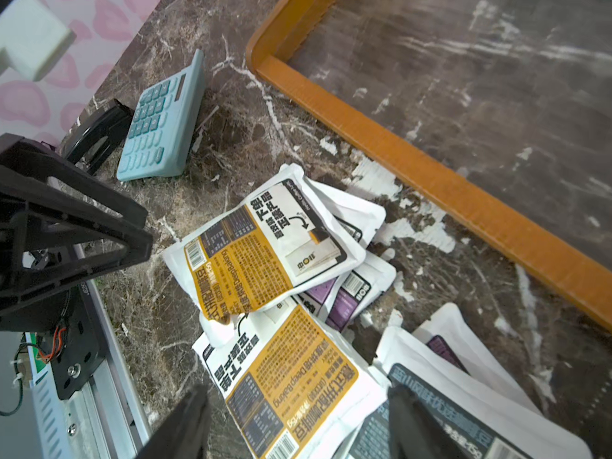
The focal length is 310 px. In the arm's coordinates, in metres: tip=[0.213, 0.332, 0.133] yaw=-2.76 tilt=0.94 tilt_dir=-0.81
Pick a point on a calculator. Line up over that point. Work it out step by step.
Calculator: pixel (165, 117)
Going straight down, the gripper lands at: (372, 386)
Gap right in the image: about -0.208 m
Gap up in the image: about 0.243 m
Image right, in the arm's axes = (cos(yaw), sin(yaw)) = (cos(-2.76), sin(-2.76)) = (-0.928, -0.372)
Image up, in the arm's axes = (-sin(yaw), cos(yaw)) = (0.372, -0.928)
Move = gap right * image right + gap up * image up = -0.208 * (-0.928, -0.372) + 0.243 * (0.372, -0.928) = (0.283, -0.148) m
Target = tip + move = (0.213, 0.332) + (0.283, -0.148) = (0.496, 0.184) m
Distance to move = sqrt(0.283^2 + (-0.148)^2) = 0.319 m
Lined up already (within 0.02 m)? 0.319 >= 0.02, so no
